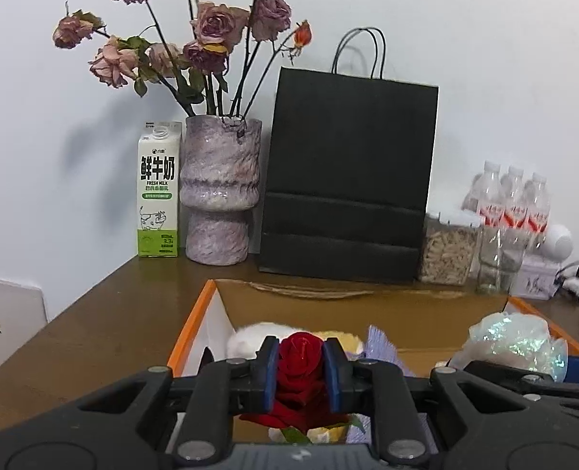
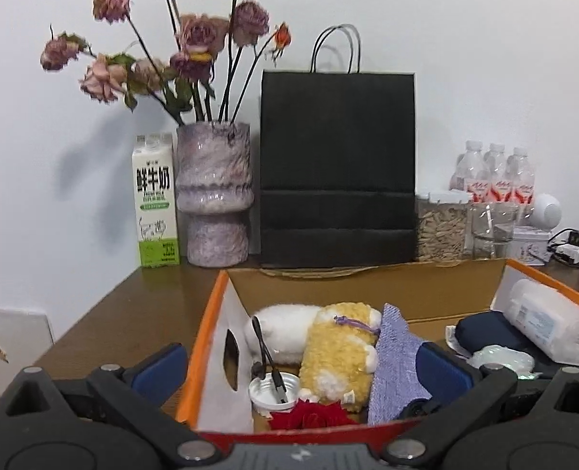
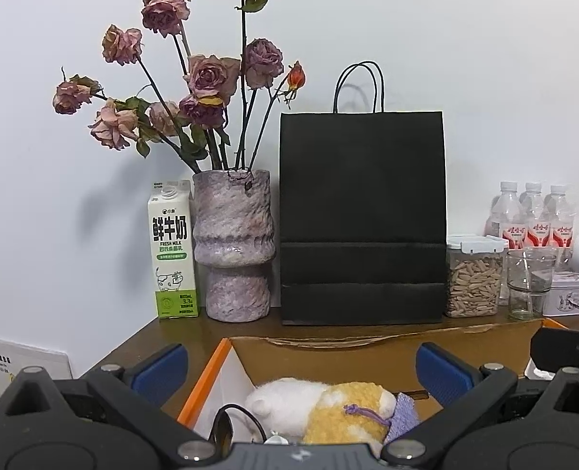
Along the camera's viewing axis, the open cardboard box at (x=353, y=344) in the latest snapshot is 30.6 cm out.
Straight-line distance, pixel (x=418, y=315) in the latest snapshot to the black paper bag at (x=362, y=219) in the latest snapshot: 17.0 cm.
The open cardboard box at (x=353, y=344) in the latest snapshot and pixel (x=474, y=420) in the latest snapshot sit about 25.0 cm from each other.
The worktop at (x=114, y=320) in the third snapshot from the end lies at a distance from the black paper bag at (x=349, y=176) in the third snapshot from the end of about 38.3 cm.
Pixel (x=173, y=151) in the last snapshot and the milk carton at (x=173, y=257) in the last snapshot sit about 21.6 cm from each other.
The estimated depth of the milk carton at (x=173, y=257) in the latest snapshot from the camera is 57.1 cm.
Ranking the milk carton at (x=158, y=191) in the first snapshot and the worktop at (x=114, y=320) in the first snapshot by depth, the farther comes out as the milk carton.
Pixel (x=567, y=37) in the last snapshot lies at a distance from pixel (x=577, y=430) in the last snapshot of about 87.8 cm.
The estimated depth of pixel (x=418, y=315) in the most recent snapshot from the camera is 51.1 cm.
